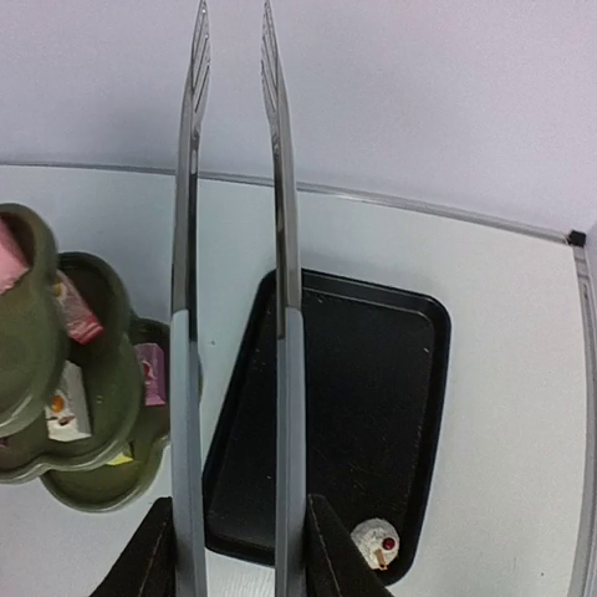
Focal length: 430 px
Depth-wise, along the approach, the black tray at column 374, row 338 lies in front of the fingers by 0.358 meters.
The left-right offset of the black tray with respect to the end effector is 0.161 meters to the right.
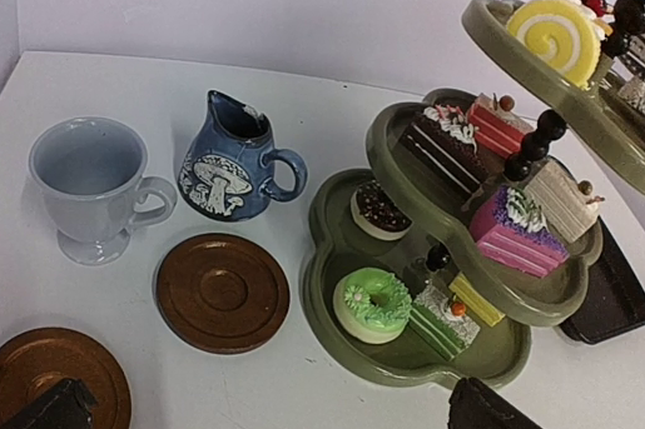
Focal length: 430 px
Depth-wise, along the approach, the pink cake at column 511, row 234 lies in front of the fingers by 0.146 meters.
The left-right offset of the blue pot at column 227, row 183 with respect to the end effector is 0.040 meters to the left.
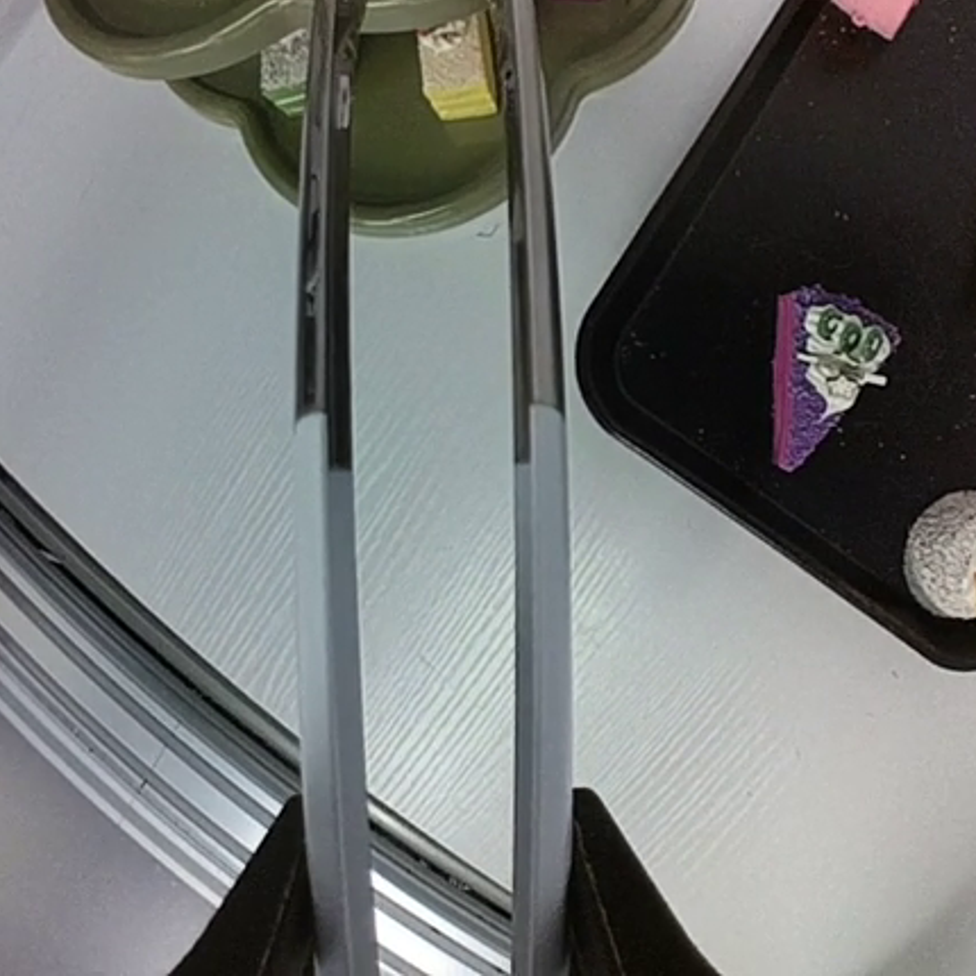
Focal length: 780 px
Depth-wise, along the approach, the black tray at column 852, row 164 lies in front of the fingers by 0.258 meters.
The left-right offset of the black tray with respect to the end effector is 0.181 meters to the right.
